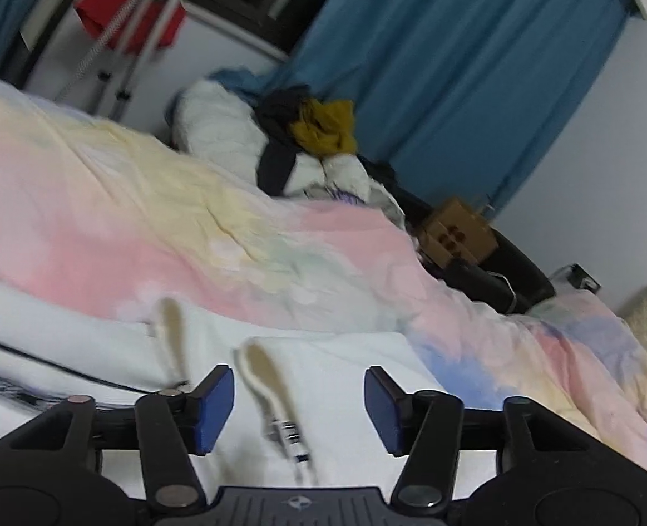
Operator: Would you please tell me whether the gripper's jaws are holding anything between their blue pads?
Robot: No, the jaws are open.
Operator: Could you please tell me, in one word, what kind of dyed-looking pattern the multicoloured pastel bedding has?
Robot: Tie-dye
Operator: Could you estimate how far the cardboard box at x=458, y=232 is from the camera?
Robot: around 6.3 ft
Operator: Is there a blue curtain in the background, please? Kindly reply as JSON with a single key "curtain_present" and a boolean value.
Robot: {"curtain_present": true}
